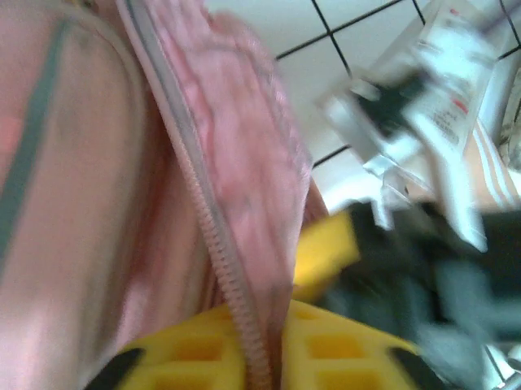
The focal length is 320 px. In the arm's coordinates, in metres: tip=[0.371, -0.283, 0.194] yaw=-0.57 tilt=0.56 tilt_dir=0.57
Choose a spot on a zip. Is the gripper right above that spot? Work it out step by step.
Zip: at (241, 305)
Going straight down, the gripper lands at: (263, 313)
Gap right in the image ≈ -0.011 m
Gap up in the image ≈ 0.010 m
Image right, in the arm's axes = (cos(yaw), sin(yaw)) = (cos(-0.57), sin(-0.57)) = (0.842, -0.540)
Image up, in the arm's axes = (-sin(yaw), cos(yaw)) = (0.540, 0.842)
Move = gap right × image right + gap up × image up = -0.011 × (0.842, -0.540) + 0.010 × (0.540, 0.842) = (-0.004, 0.014) m
New position = tip + move = (0.371, -0.283) + (-0.004, 0.014) = (0.367, -0.269) m
Distance to move = √((-0.004)² + 0.014²) = 0.015 m
Lined up (within 0.02 m)? 0.015 < 0.02, so yes
